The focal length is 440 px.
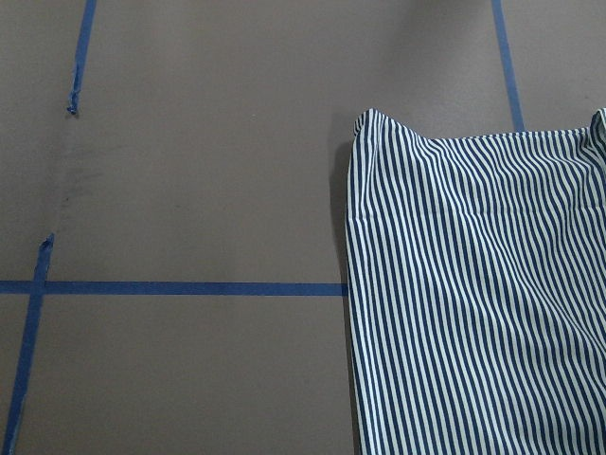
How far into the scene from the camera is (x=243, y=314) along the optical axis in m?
0.335

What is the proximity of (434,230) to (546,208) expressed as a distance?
103 mm

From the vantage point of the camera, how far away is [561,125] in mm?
408

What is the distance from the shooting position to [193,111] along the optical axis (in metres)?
0.386

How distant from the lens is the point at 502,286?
1.149 feet

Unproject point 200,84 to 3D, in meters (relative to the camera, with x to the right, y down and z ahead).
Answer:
(-0.092, -0.130, 0.394)

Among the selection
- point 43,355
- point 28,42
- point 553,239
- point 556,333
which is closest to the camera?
point 43,355

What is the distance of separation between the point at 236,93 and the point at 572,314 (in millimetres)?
333

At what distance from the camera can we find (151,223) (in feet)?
1.156

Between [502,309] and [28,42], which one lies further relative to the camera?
[28,42]

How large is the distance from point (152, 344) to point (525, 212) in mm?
318

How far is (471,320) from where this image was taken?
34.0 cm

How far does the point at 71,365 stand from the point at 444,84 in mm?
391

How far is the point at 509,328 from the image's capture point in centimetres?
33.8

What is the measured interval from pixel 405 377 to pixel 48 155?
0.336m

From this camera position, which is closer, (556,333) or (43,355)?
(43,355)

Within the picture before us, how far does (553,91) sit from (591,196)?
11.2cm

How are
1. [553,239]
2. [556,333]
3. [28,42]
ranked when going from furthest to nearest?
[28,42], [553,239], [556,333]

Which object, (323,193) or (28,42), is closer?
(323,193)

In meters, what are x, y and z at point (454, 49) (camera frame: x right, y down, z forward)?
(0.146, -0.174, 0.425)

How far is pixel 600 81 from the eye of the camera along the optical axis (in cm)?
42.6

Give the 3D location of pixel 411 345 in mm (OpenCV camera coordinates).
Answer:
(82, 88, 335)

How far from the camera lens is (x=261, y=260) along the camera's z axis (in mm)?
349
